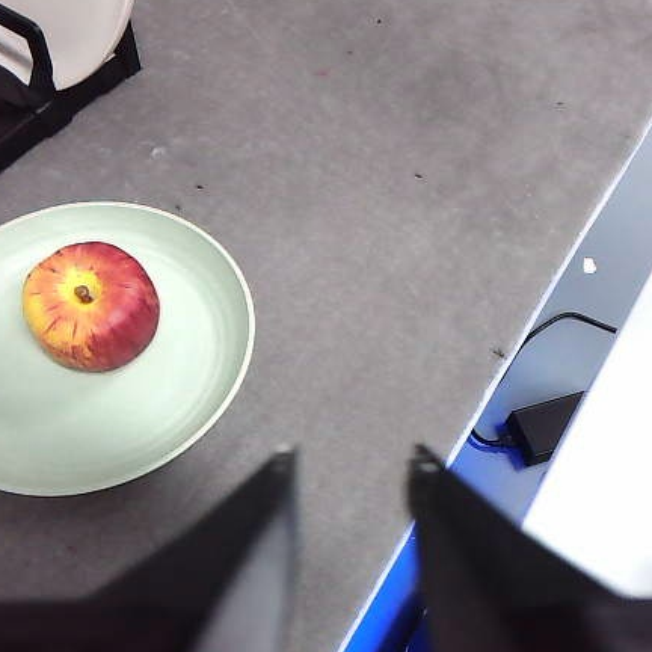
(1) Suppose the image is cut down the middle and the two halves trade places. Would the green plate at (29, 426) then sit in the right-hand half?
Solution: yes
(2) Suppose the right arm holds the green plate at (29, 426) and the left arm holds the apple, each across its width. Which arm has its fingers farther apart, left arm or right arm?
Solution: right arm
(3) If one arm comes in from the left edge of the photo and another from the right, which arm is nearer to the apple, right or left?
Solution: left
